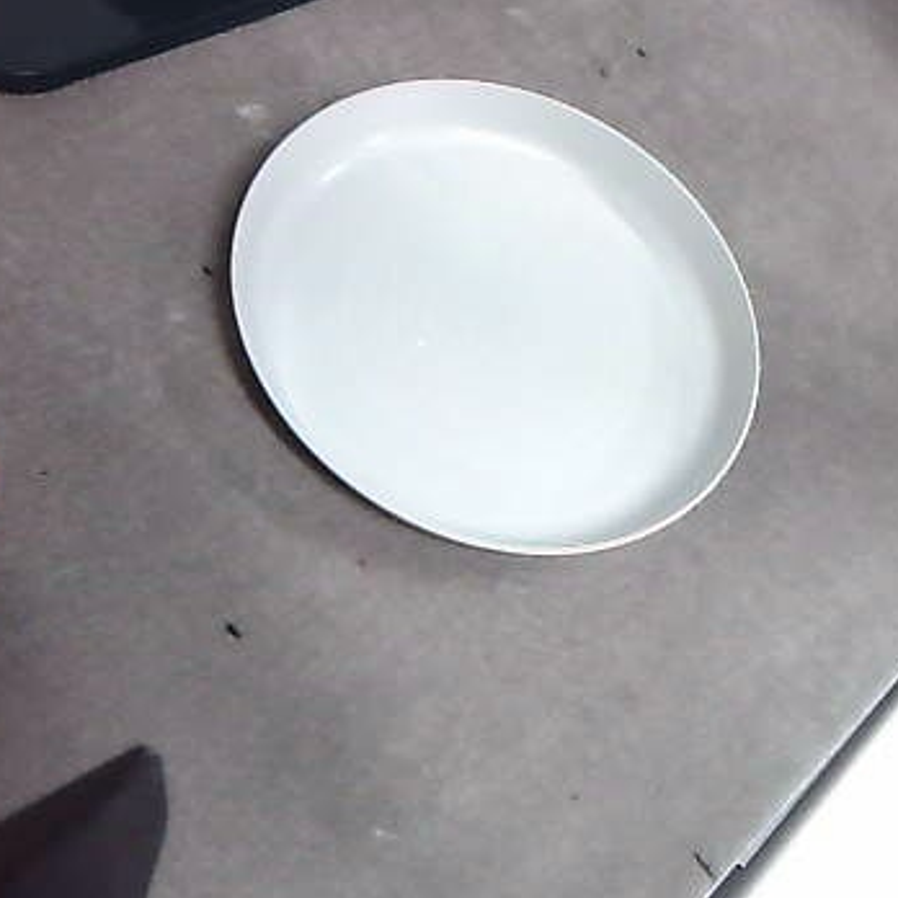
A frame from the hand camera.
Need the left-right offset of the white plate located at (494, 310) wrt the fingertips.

4.0 cm to the left, roughly.

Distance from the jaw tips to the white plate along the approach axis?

30.7 cm more.

